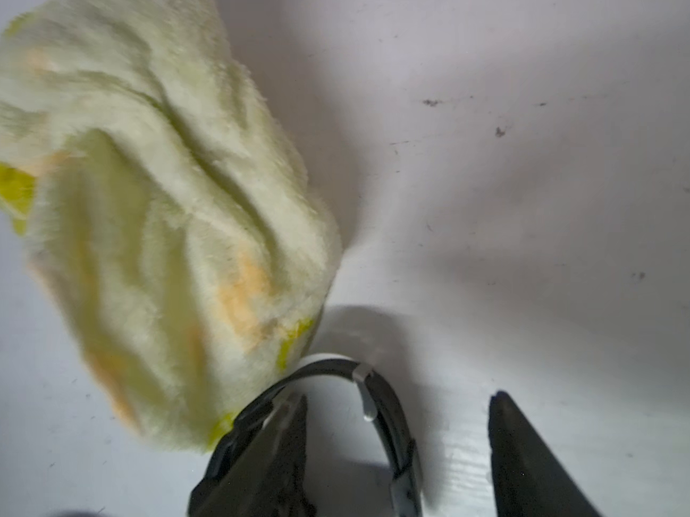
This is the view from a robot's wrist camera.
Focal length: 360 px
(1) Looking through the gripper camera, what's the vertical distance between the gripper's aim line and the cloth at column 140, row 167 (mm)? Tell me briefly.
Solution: Around 46 mm up, I think.
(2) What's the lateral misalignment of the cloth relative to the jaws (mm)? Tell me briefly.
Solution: Roughly 87 mm left for the cloth.
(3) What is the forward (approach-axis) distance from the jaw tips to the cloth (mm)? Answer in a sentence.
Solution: The cloth is 49 mm ahead.
